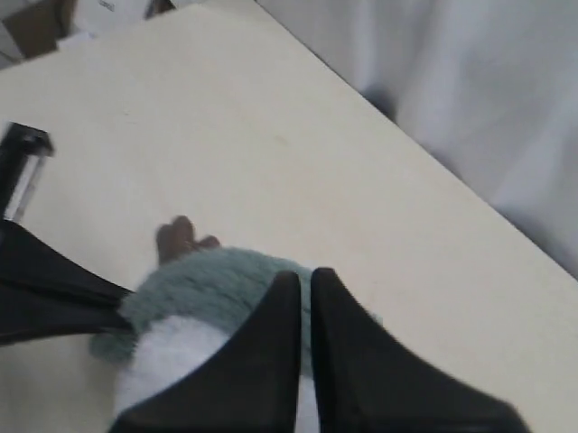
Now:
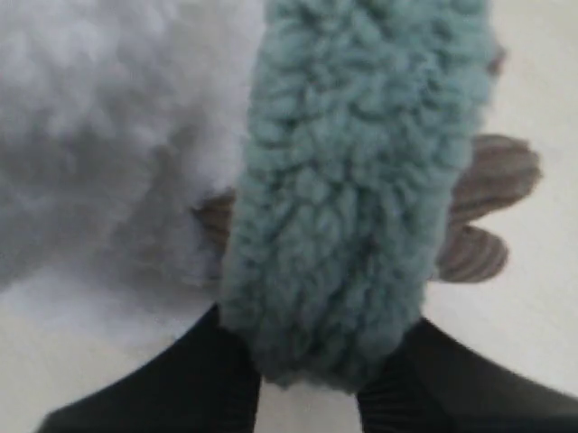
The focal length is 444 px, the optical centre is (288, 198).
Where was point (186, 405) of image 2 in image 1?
on the gripper
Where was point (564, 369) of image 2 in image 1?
out of view
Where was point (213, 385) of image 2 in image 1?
on the gripper
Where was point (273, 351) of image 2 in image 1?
moved
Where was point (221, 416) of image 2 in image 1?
on the gripper
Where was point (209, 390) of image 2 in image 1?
on the gripper
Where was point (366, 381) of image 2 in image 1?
on the gripper
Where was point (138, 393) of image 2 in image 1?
on the gripper
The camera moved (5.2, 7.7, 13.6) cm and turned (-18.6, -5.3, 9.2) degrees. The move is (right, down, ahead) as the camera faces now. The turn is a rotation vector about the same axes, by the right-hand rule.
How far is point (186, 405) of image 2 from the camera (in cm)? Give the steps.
Match in image 1: it moves with the camera, so can't triangulate
Depth ≈ 5.8 cm
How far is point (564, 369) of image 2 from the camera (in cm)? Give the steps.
Match in image 1: out of view, so can't triangulate
Depth ≈ 17.7 cm
